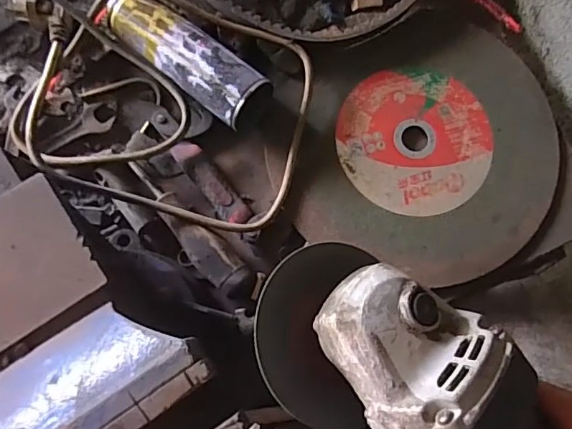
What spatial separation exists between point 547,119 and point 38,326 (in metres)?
0.448

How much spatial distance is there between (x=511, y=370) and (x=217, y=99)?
0.313m

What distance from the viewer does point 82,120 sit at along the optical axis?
1.522 ft

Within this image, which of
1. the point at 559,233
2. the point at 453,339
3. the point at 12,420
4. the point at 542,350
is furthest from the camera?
the point at 542,350

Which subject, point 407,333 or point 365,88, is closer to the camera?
point 407,333

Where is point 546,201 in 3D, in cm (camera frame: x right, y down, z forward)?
(23.9, -1.2, 42.1)

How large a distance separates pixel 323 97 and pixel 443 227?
6.51 inches

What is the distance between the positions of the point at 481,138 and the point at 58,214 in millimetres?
354

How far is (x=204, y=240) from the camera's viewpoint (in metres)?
0.407

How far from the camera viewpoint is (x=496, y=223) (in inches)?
16.60

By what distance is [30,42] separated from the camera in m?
0.478

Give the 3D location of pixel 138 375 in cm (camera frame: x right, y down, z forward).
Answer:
(-7.3, 8.1, 25.2)

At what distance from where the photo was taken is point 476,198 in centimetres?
42.8

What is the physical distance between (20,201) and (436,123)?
339mm

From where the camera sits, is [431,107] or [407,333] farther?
[431,107]

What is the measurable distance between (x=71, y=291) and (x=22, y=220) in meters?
0.054

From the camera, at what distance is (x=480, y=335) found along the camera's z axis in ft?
0.701

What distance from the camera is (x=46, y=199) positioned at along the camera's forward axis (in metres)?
0.320

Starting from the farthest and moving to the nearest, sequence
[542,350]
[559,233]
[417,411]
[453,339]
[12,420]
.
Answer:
[542,350] → [559,233] → [12,420] → [453,339] → [417,411]

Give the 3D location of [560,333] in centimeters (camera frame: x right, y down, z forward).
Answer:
(41.8, 18.0, 69.0)

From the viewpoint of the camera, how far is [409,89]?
45.5 centimetres

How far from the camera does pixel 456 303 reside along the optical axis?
1.342 feet

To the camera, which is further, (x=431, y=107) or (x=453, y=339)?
(x=431, y=107)
